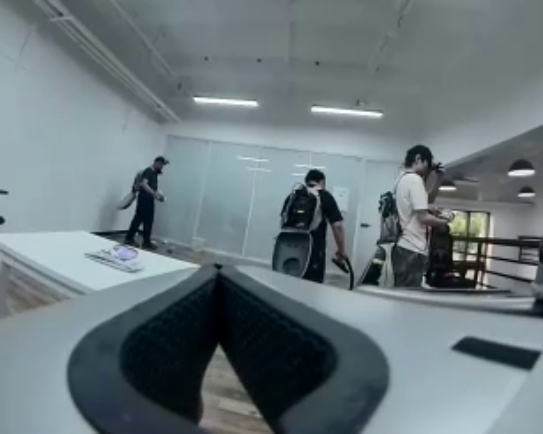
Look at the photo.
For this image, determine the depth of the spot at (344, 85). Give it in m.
I'd estimate 4.68 m.

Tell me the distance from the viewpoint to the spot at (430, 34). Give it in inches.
The spot at (430, 34) sits about 121 in away.

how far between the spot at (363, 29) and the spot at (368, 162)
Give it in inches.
roughly 104 in

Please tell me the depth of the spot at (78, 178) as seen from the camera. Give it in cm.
328 cm, roughly.

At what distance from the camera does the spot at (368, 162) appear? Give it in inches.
The spot at (368, 162) sits about 208 in away.

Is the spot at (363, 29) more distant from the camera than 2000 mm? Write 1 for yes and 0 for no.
1

